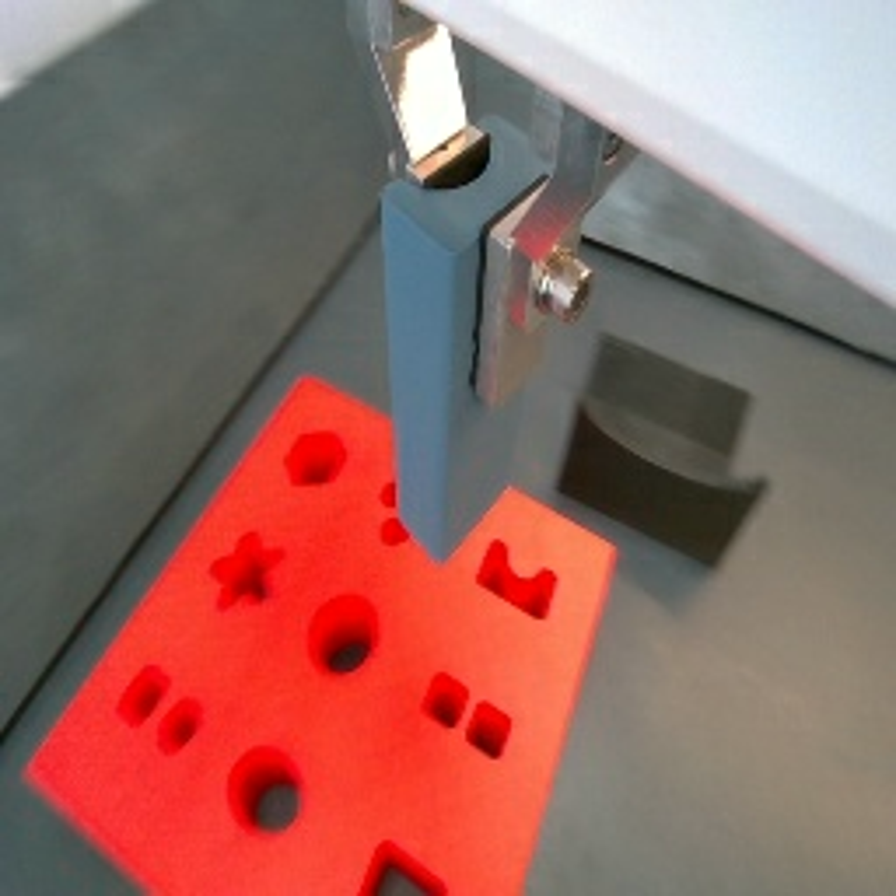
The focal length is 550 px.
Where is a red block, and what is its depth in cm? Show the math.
Position in the image: (334, 687)
Edge pixels: (147, 588), (544, 810)
Size in pixels = sqrt((544 - 147)^2 + (810 - 588)^2) = 455 px
True size ≈ 23.2 cm
Depth = focal length * true size / size in pixels = 550 * 23.2 / 455 = 28.0 cm
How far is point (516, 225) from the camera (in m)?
0.119
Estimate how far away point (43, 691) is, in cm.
32.9
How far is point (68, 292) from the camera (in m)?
0.300
